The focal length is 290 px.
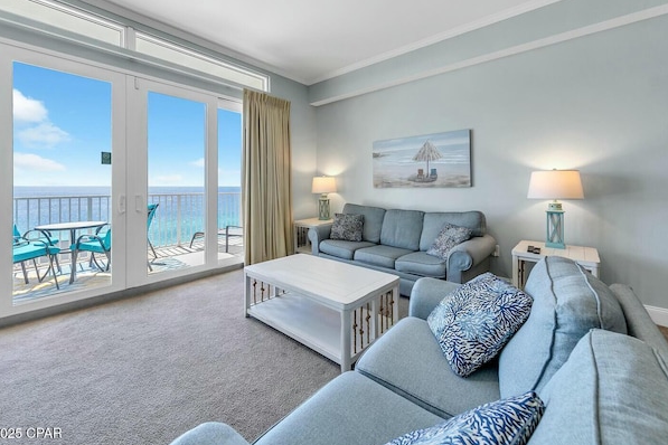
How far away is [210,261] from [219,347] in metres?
1.87

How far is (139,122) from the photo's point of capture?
10.1 feet

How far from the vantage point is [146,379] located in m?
1.81

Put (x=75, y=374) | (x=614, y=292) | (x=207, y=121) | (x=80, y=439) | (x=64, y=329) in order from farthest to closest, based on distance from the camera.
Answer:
(x=207, y=121)
(x=64, y=329)
(x=75, y=374)
(x=80, y=439)
(x=614, y=292)

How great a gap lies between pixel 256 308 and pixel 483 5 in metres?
3.45

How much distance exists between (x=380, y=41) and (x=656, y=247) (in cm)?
328

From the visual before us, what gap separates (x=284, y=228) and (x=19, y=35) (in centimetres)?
315

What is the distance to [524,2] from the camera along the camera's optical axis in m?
2.62

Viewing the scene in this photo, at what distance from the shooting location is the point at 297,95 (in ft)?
15.0

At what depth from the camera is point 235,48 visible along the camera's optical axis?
12.0 ft

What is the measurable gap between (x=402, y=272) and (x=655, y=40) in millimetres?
2806

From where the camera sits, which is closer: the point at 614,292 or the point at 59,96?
the point at 614,292

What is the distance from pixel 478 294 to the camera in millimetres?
1313

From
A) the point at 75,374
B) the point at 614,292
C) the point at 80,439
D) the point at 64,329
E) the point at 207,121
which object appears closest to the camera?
the point at 614,292

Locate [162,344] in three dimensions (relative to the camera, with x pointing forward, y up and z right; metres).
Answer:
(2.19, -0.89, -1.25)

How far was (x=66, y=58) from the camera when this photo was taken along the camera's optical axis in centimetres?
264

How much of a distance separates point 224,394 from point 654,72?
12.9ft

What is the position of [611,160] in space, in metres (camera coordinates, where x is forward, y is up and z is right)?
(2.54, 0.54, 2.43)

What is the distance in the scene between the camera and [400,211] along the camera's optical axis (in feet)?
12.2

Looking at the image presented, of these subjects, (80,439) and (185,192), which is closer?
(80,439)

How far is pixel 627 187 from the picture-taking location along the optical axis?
8.14ft

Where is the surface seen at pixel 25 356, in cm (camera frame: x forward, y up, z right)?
(206, -91, -210)

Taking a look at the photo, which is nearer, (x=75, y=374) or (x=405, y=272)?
(x=75, y=374)
